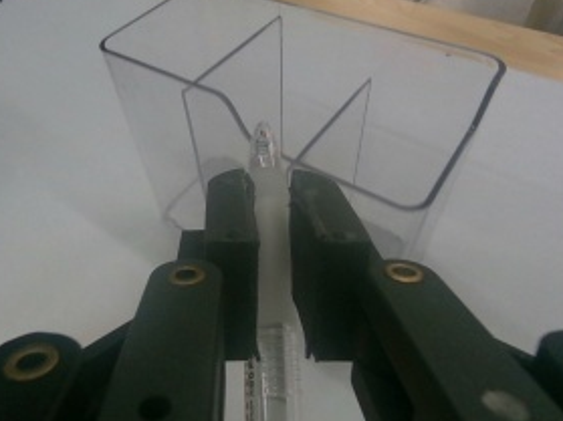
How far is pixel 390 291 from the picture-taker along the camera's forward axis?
2.79 inches

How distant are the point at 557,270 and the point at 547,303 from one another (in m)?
0.020

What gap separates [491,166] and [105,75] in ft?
0.887

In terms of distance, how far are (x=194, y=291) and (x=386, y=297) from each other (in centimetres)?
3.0

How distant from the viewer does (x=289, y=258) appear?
0.310ft

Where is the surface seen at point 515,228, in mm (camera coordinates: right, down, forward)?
(115, 9, 229)

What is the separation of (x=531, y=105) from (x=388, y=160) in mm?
150

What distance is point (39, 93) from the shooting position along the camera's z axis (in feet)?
1.012

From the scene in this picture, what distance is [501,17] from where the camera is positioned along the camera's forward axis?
1.749 meters

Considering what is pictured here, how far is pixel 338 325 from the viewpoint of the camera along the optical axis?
0.263ft

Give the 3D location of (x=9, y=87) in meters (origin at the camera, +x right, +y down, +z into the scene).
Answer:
(-0.208, -0.094, 0.315)

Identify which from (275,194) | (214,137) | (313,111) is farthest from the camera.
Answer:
(313,111)

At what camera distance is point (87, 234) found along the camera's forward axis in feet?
0.738

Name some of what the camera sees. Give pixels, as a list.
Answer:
- clear divided organizer [438, 101]
- clear pen [269, 272]

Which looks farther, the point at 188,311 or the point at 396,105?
the point at 396,105

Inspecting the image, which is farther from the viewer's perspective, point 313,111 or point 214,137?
point 313,111

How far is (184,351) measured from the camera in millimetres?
56

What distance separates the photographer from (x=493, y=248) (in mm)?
222
